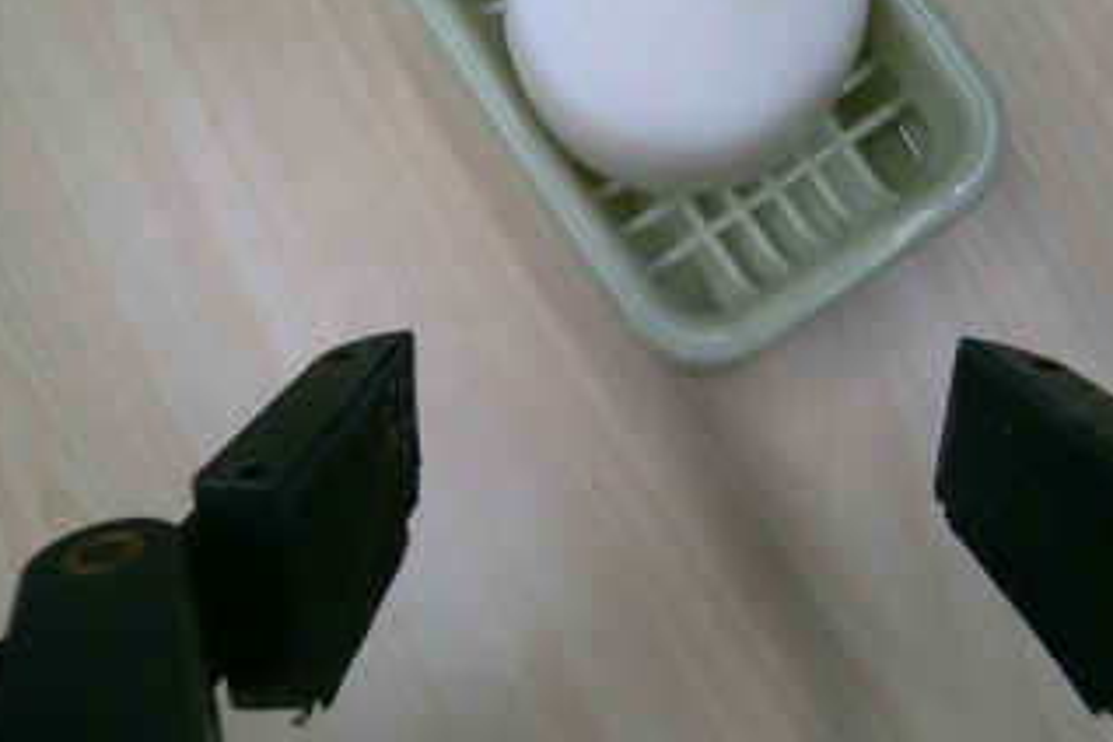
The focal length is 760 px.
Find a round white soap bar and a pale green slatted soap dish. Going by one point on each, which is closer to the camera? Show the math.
Round white soap bar: at (684, 1), depth ≈ 12.9 cm
Pale green slatted soap dish: at (726, 260), depth ≈ 16.2 cm
Depths: 12.9 < 16.2
Answer: round white soap bar
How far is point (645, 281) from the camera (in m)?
0.15
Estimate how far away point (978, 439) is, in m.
0.09
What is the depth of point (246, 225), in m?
0.19
